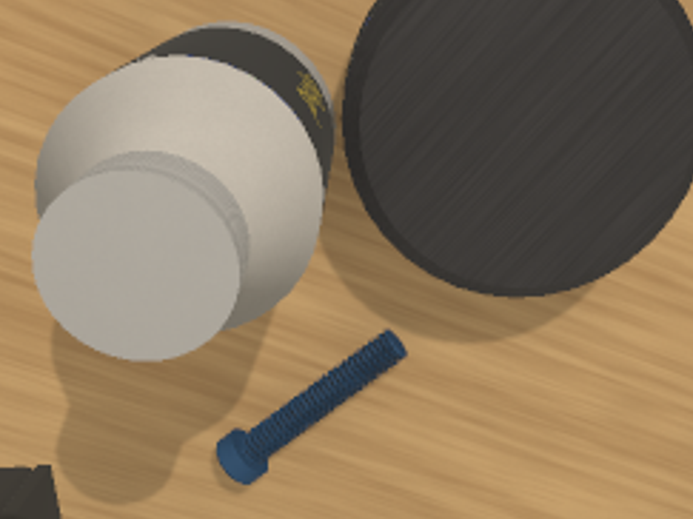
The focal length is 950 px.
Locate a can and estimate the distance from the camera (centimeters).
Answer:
(523, 109), 21.1 centimeters

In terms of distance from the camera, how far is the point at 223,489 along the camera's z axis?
11.26 inches

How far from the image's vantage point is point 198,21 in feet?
0.795

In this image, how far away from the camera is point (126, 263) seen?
145 millimetres

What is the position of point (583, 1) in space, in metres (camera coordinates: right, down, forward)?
(0.051, -0.055, 0.203)

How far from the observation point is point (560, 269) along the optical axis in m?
0.223

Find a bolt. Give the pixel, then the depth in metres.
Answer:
(306, 409), 0.263 metres

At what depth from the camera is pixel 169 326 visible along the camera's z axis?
0.148 meters

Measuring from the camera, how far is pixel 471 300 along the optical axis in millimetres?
264

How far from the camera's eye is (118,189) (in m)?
0.142

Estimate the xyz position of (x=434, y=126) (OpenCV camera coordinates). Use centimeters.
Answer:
(2.0, -2.9, 21.3)

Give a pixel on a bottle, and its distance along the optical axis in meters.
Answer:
(183,192), 0.141 meters

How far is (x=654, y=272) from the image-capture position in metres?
0.260
